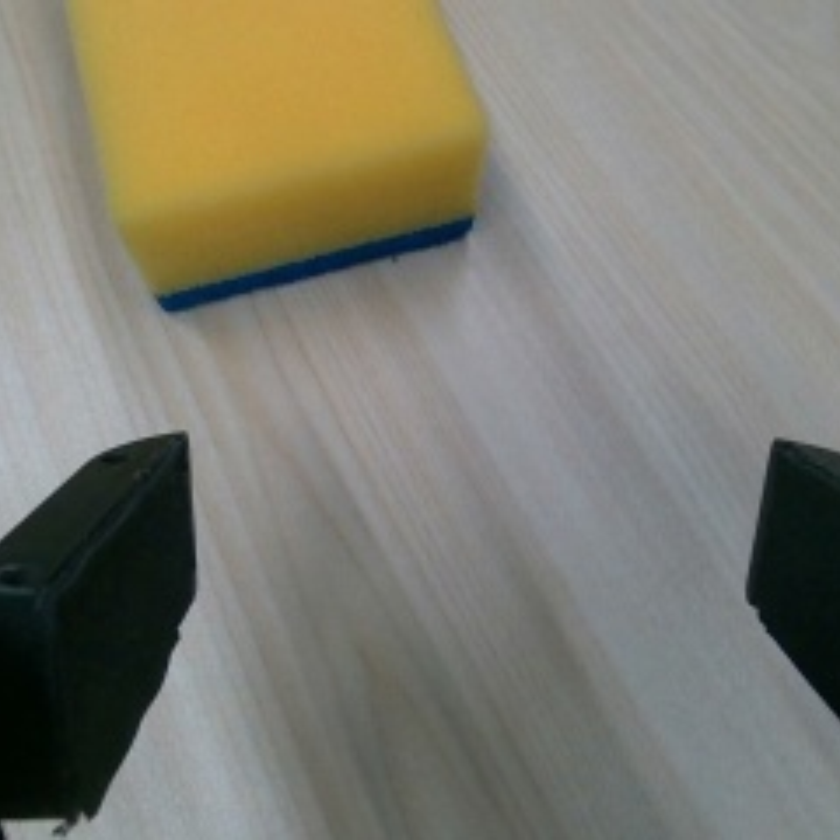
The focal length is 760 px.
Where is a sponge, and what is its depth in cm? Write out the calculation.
Pixel: (271, 120)
Endpoints: (102, 160), (467, 78)
Size in the image = √((467 - 102)² + (160 - 78)²) = 374 px
Real size ≈ 6.8 cm
Depth = focal length · real size / size in the image = 760 · 6.8 / 374 = 13.8 cm
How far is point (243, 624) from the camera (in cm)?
14.2
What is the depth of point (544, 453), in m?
0.155
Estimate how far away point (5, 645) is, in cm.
6.2
